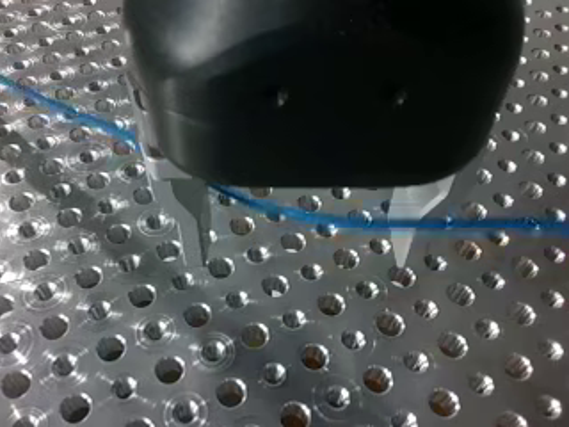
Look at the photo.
As far as I can tell, pixel (568, 312) is nineteen centimetres from the camera.
In this image, the depth of pixel (134, 194) is roughly twenty-one centimetres.
Measured point to point, pixel (488, 308) and pixel (468, 201) are five centimetres apart.
Along the camera's viewing axis, pixel (2, 330) is seventeen centimetres out.
Seen from the camera, pixel (488, 308) lies at a depth of eighteen centimetres.
